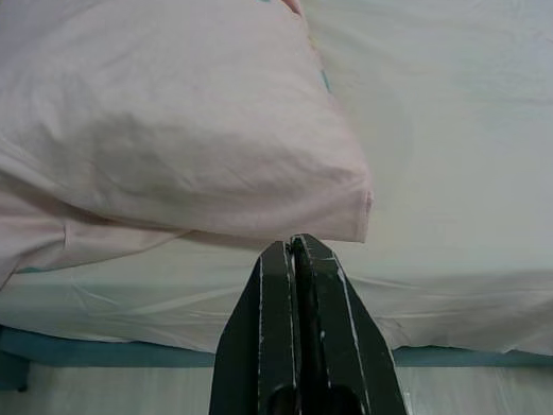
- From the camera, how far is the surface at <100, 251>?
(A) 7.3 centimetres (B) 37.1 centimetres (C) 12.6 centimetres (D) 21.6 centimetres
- (B)
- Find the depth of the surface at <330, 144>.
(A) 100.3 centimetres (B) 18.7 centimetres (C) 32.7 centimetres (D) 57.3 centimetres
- (C)
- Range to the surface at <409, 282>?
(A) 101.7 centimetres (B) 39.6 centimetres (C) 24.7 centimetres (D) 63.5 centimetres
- (B)
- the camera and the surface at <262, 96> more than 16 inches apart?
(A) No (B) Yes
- (A)
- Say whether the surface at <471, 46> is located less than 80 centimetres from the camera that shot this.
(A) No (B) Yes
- (B)
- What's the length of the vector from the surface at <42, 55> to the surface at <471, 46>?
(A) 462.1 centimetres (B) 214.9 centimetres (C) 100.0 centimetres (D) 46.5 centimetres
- (D)
